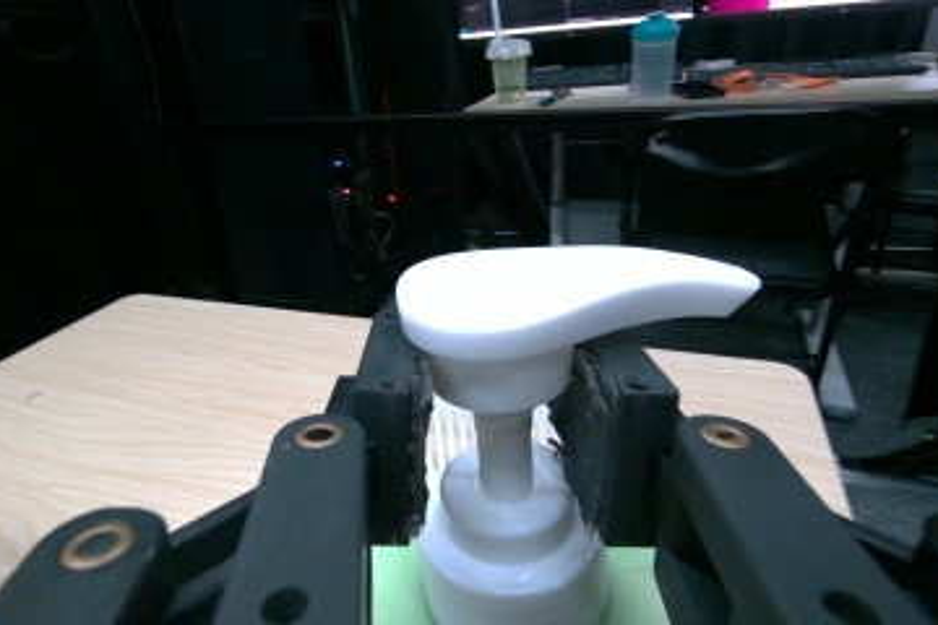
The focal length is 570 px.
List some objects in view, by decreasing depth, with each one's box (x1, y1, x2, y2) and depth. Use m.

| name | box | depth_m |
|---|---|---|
| black computer tower | [138, 0, 461, 312] | 1.751 |
| black keyboard | [526, 62, 631, 91] | 1.443 |
| black chair | [620, 109, 902, 385] | 1.303 |
| clear plastic cup | [485, 39, 532, 107] | 1.248 |
| black keyboard | [685, 55, 930, 81] | 1.131 |
| blue shaker bottle | [631, 10, 680, 99] | 1.099 |

